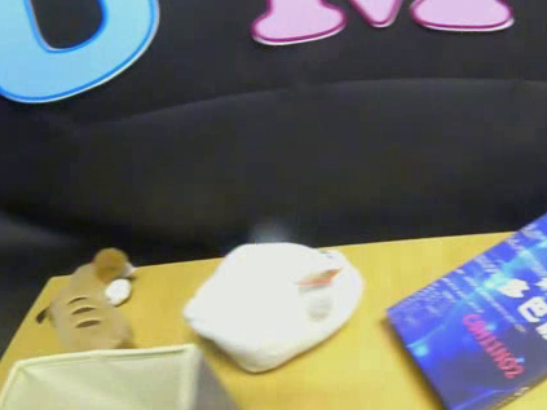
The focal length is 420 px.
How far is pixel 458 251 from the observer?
577 mm

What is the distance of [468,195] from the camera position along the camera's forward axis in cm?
64.3

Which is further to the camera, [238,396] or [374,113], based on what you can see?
[374,113]

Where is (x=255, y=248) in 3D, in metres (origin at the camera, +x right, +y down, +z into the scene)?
(-0.019, 0.052, 0.444)

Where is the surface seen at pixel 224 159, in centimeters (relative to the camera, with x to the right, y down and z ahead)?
(-7.3, -7.9, 62.9)

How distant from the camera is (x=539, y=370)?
300 millimetres

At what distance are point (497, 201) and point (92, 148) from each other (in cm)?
66.2

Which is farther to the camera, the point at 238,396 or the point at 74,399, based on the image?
the point at 238,396

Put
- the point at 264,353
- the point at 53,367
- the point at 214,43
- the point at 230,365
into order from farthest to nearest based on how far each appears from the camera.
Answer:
the point at 214,43 → the point at 230,365 → the point at 264,353 → the point at 53,367

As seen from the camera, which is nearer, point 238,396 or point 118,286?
point 238,396

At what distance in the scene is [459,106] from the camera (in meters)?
0.57

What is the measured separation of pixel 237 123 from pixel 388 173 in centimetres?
23.9

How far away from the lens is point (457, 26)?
504 millimetres

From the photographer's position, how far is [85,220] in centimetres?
71.8

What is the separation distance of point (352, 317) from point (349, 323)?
12 mm

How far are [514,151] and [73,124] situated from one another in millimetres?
685

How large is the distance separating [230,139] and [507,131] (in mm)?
418

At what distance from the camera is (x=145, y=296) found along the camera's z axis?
63.0cm

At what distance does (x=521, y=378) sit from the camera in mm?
303

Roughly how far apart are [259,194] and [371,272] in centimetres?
22.0

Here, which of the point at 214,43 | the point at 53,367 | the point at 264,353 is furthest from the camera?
the point at 214,43

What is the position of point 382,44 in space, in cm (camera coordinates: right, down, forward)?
(13.7, -25.6, 52.6)

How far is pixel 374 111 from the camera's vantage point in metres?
0.58
